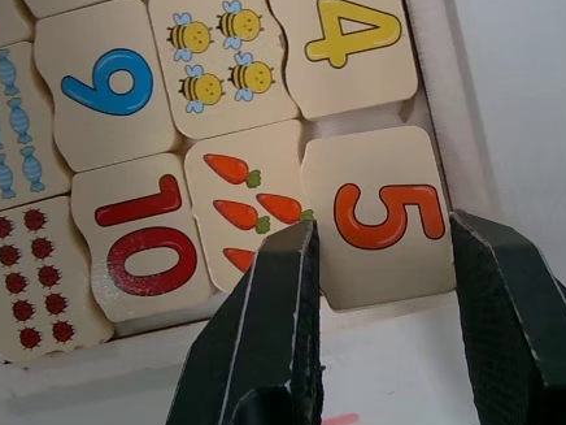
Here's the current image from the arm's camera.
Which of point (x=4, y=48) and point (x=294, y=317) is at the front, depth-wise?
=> Point (x=294, y=317).
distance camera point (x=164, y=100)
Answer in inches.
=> Around 4.6 inches.
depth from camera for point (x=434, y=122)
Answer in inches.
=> Around 4.3 inches.
